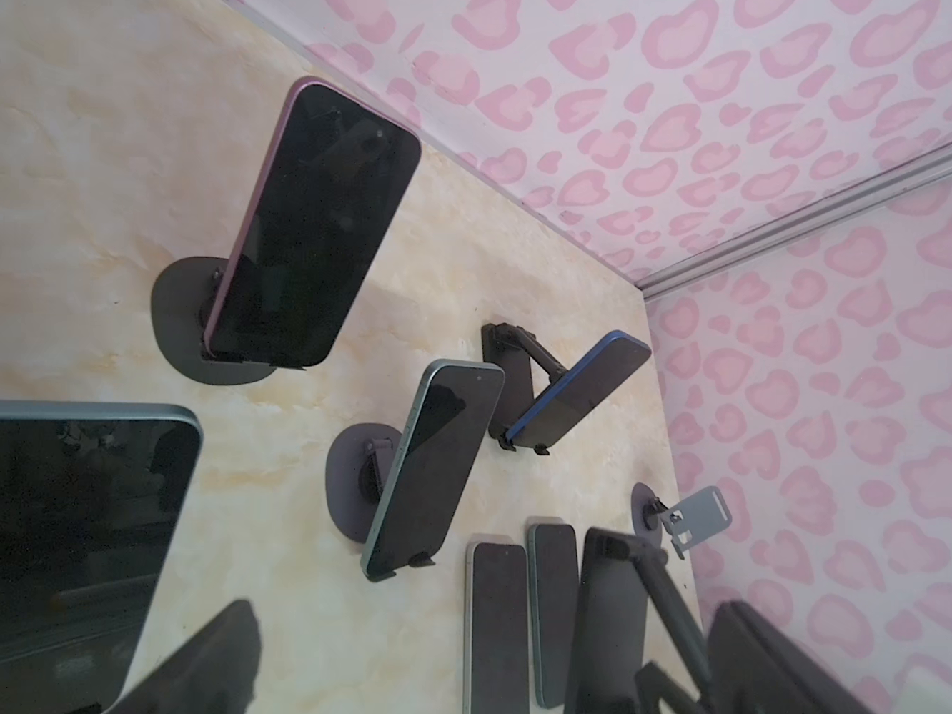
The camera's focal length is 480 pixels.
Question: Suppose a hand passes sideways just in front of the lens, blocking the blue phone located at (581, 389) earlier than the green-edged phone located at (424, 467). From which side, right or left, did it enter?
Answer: right

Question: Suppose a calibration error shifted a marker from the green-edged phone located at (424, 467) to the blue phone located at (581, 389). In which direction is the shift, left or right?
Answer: right

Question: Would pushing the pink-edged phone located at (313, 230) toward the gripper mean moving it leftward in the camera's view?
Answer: no

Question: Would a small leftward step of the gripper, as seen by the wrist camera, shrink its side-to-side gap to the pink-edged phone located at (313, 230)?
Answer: yes

